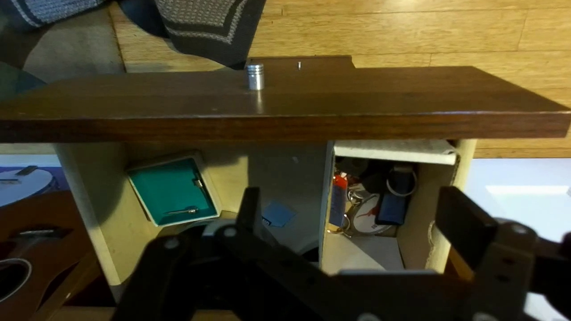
blue paper scrap (x, y):
(x=279, y=213)
the drawer seen at (x=96, y=240) compared to the spot at (x=300, y=202), nearer:
drawer seen at (x=96, y=240)
teal-lined tray pixel:
(x=174, y=189)
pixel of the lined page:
can't see any lined page
